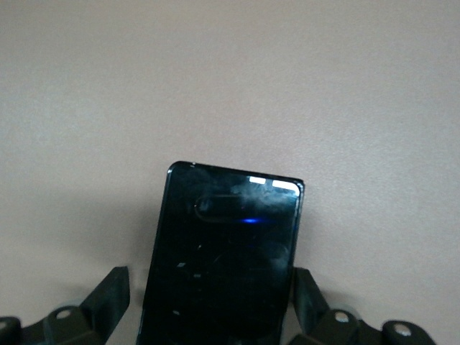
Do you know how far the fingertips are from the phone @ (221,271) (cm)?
3.2
